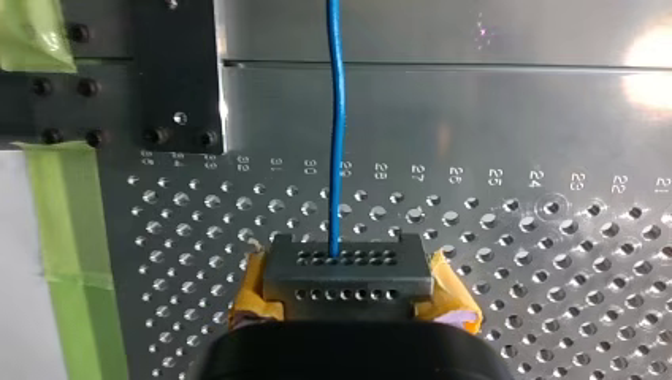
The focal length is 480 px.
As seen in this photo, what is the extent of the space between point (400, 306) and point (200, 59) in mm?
197

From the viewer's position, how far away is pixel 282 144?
0.882ft

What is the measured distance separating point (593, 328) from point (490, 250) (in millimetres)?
74

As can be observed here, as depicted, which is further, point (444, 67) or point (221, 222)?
point (221, 222)

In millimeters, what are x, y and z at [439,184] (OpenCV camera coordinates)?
(55, -10, 259)

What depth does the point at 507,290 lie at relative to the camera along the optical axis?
270mm

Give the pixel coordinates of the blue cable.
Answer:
(336, 159)

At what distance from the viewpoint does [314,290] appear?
0.12m

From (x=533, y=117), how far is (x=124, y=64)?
0.732 feet

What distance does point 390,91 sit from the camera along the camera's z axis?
248 mm

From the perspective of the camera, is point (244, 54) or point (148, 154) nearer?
point (244, 54)

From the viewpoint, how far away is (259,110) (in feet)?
0.87

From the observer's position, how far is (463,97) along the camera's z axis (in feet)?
0.80

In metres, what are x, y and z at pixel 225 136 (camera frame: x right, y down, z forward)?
(-0.064, -0.038, 0.270)

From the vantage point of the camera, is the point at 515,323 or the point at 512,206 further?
the point at 515,323

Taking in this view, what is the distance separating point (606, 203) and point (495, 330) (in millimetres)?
94

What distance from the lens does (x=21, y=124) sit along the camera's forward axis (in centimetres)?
30.2

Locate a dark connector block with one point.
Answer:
(344, 269)

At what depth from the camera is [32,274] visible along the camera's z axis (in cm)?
33.2
